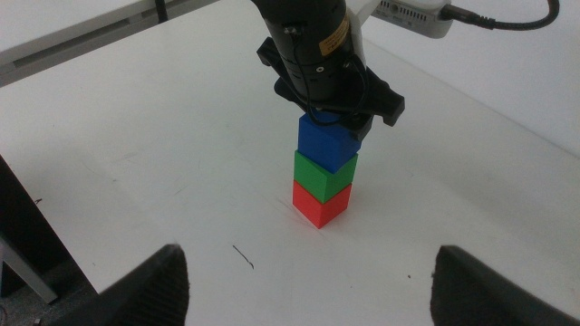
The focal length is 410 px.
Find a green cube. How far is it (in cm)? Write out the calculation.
Pixel: (323, 182)
Opposite edges: (293, 176), (353, 179)
Size in the image = sqrt((353 - 293)^2 + (179 - 176)^2) = 60 px
Real size: about 6.9 cm
Distance = focal length * real size / size in the image = 410 * 6.9 / 60 = 47.1 cm
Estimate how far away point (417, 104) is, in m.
0.67
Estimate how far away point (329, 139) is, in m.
0.40
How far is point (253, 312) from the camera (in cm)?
42.4
